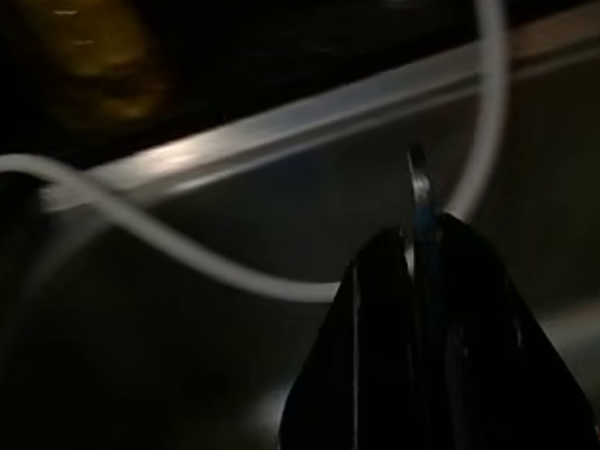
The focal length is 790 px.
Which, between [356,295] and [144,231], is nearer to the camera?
[356,295]

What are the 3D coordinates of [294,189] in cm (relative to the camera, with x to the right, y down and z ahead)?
(-0.3, -2.2, 45.1)

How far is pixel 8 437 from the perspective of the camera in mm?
380

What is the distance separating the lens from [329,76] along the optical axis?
0.440m

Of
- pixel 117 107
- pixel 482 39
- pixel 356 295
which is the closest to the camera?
pixel 356 295

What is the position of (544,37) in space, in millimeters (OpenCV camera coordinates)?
(132, -101, 407)

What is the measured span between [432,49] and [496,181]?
0.273 feet

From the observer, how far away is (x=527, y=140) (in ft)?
1.395

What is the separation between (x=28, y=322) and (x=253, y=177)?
0.139 metres

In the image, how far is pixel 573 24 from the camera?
40.5 centimetres

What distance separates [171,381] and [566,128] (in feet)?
0.886

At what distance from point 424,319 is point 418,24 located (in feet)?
1.240

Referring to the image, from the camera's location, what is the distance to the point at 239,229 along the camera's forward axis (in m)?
0.462

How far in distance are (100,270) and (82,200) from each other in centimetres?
4.5

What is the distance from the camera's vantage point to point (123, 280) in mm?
450

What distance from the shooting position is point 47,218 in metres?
0.462

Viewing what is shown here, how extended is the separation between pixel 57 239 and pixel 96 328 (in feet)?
0.179

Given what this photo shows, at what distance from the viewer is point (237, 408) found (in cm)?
51.0

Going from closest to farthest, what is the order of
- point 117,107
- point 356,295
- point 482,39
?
point 356,295, point 482,39, point 117,107

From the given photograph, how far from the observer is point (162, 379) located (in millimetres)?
475

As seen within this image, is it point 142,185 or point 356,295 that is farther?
point 142,185

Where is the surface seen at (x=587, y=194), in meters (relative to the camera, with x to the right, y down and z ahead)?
(0.165, -0.017, 0.441)

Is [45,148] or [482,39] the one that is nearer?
[482,39]
